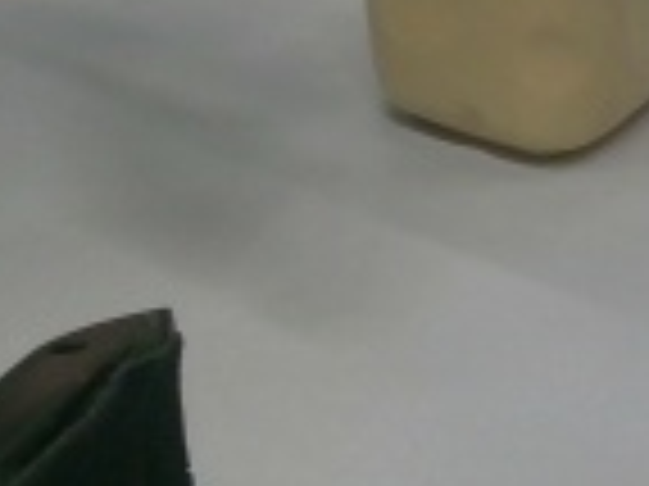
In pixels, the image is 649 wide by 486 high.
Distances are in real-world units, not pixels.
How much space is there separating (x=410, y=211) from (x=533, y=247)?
0.04 m

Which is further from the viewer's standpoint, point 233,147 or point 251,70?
point 251,70

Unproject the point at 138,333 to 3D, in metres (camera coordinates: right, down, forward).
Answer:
(-0.016, 0.008, 0.090)

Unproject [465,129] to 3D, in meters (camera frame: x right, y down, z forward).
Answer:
(0.044, -0.035, 0.304)

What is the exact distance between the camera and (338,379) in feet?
0.74

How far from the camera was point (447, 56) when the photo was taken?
292 millimetres

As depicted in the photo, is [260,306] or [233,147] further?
[233,147]

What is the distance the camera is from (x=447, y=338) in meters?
0.23

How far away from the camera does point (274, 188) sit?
301 millimetres

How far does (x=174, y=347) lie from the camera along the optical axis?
3.58 inches

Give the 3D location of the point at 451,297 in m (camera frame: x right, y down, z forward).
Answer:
(0.032, 0.014, 0.247)

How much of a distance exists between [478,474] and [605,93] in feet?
0.44

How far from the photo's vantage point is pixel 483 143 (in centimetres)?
31.0

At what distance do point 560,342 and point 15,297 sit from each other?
14.0 cm

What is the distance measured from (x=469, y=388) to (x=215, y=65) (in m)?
0.20

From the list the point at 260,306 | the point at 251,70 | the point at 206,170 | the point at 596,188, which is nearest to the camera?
the point at 260,306

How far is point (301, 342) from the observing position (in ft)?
0.78

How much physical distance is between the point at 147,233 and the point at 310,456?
0.10 m

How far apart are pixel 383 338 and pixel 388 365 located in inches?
0.40

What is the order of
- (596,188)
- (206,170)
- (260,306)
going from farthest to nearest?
(206,170) → (596,188) → (260,306)

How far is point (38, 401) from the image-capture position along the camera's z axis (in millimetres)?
79

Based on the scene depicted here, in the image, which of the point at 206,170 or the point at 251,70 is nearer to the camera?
the point at 206,170

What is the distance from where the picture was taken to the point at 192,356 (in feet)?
0.79
